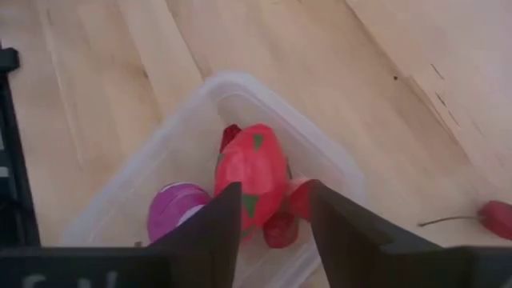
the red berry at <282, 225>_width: 2.4 cm.
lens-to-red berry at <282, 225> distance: 16.7 cm.
